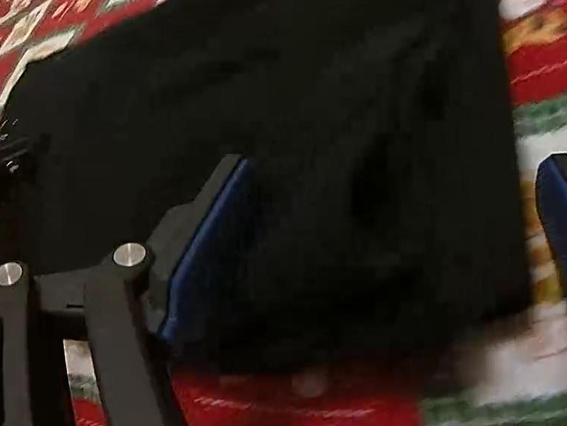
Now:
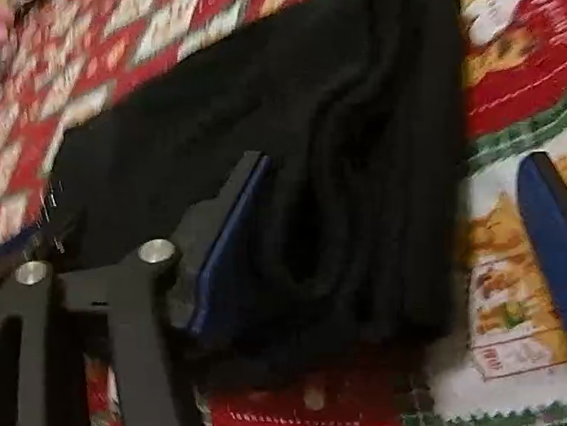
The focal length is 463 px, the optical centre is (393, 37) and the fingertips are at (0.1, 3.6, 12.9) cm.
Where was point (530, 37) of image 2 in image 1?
[566, 19]
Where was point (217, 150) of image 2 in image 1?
[210, 101]
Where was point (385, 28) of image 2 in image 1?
out of view
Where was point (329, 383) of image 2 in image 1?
[332, 369]
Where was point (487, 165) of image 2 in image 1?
[527, 136]
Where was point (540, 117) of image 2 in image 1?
out of view
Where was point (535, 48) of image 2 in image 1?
out of view
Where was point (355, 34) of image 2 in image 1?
out of view
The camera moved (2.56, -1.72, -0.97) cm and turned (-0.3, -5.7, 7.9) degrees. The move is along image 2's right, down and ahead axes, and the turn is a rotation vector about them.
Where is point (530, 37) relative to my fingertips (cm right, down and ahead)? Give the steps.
In image 1: (566, 19)
Lens distortion: small
With the camera's turn undone = (566, 19) rotated by (0.3, 5.7, -7.9) degrees = (616, -12)
Parallax in x = 616 - 530 = 86 px
Pixels from centre = 616 - 393 = 223 px
Depth = (focal length × move right - pixels from centre × move ahead) / parallax = (463 × 2.56 - 223 × (-0.97)) / 86 = (1185.28 - (-216.31)) / 86 = 1401.59 / 86 = 16.3 cm
Right of the camera = (x - centre x) × depth / focal length = (530 - 393) × 16.3 / 463 = 4.8 cm
Down from the camera = (y - centre y) × depth / focal length = (37 - 37) × 16.3 / 463 = 0.0 cm
Offset = (right, down, depth) - fingertips = (4.8, 0.0, 16.3) - (0.1, 3.6, 12.9) = (4.7, -3.6, 3.4) cm
Between the fingers? no
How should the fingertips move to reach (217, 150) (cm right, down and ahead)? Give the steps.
In image 1: (210, 101)
Lens distortion: too large to triangulate
Depth by eye ≈ 16.0 cm
Right of the camera ≈ -6.5 cm
Down from the camera ≈ 4.2 cm
Offset = (right, down, depth) - fingertips = (-6.5, 4.2, 16.0) - (0.1, 3.6, 12.9) = (-6.6, 0.6, 3.1) cm
Between the fingers? no
